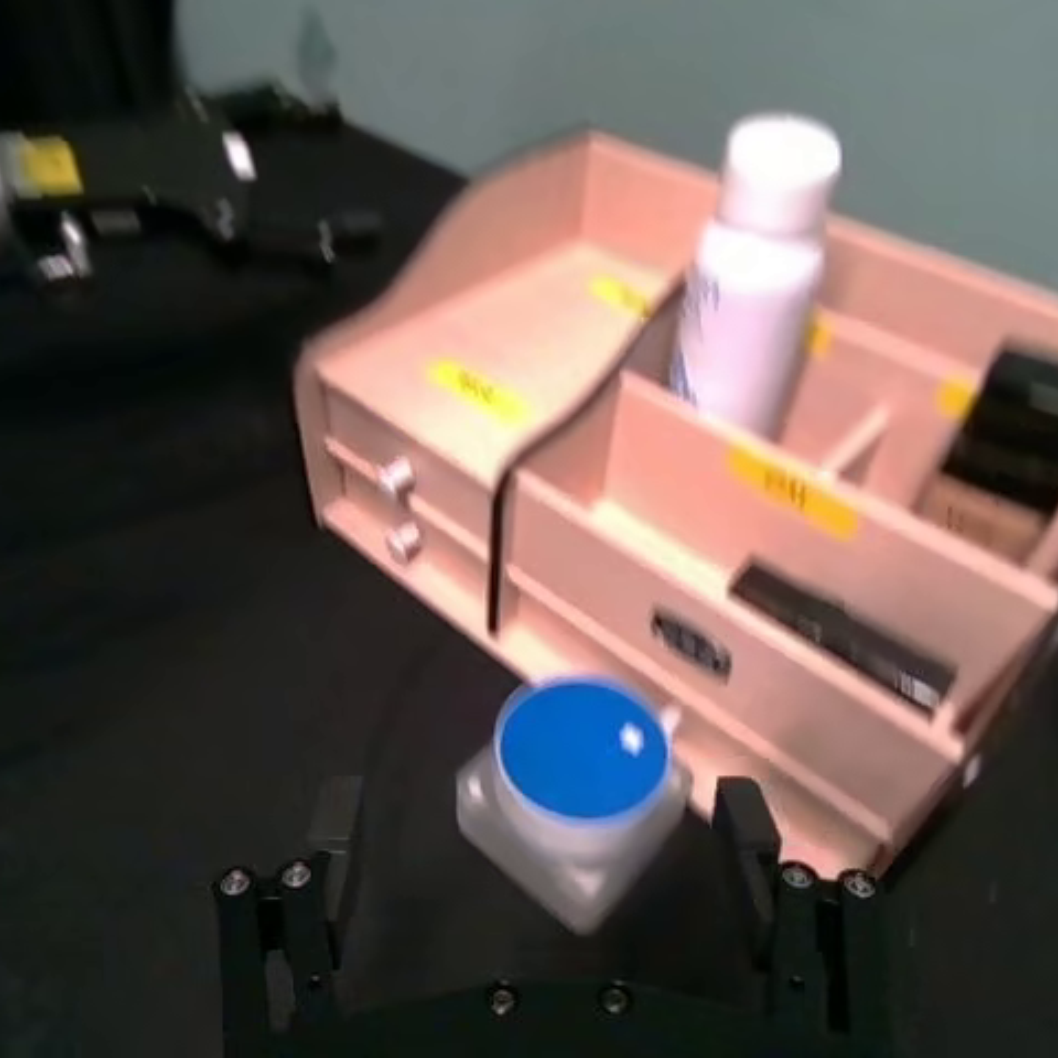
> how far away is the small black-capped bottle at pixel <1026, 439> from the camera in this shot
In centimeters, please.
Around 26.0 cm.
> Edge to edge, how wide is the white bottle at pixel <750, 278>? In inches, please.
Around 1.6 in.
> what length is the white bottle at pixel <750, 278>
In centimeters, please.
Around 10.0 cm.
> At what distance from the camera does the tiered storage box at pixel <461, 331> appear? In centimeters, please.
Around 38.2 cm.
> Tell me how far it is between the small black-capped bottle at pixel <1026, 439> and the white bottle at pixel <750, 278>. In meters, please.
Around 0.096 m.
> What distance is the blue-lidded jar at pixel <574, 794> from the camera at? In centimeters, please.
Around 25.4 cm.
